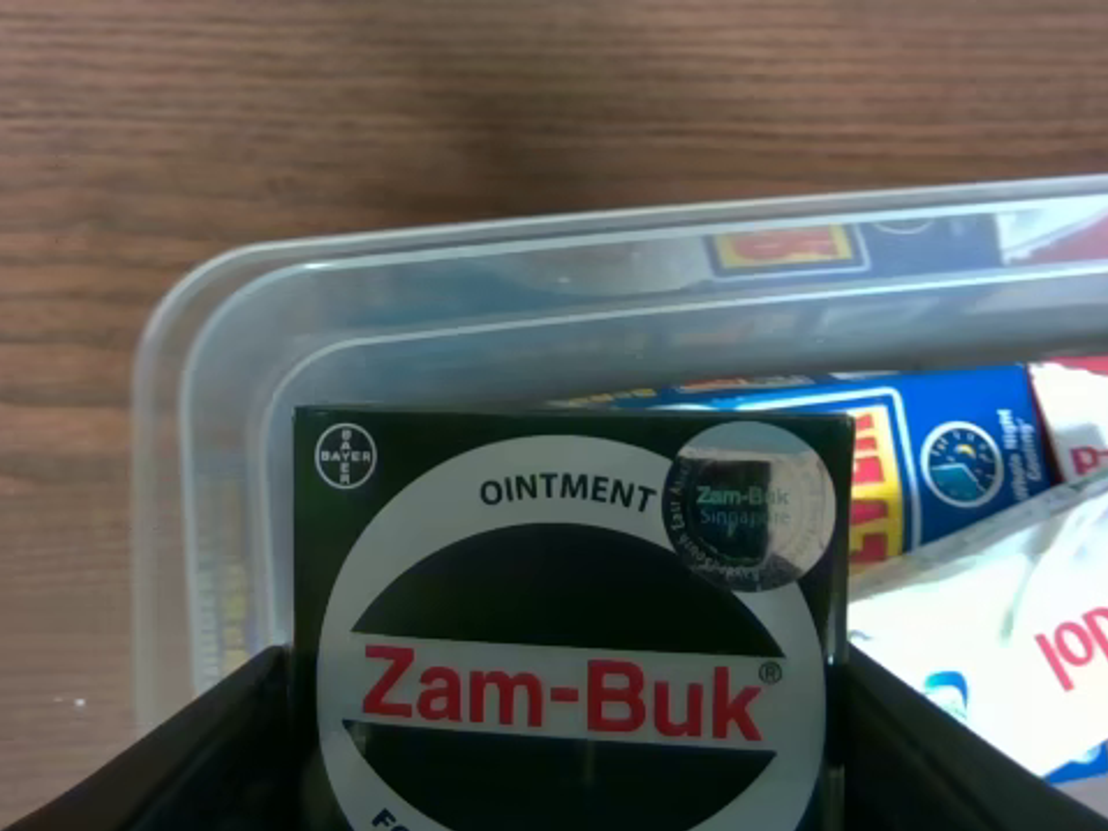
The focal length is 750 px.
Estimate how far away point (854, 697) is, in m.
0.075
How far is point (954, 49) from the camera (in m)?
0.245
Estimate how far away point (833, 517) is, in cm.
7.8
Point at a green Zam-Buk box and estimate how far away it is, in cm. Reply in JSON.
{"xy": [570, 568], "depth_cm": 8.0}
